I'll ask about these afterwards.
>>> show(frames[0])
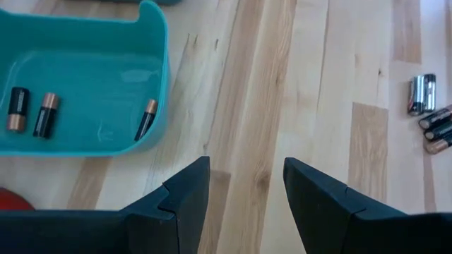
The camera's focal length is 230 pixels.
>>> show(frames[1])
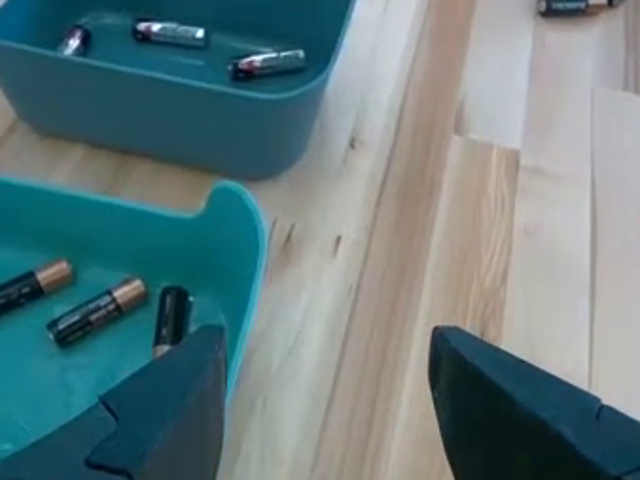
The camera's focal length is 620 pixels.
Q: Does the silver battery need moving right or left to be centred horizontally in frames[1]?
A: Right
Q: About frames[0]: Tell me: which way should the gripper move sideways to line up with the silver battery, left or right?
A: Right
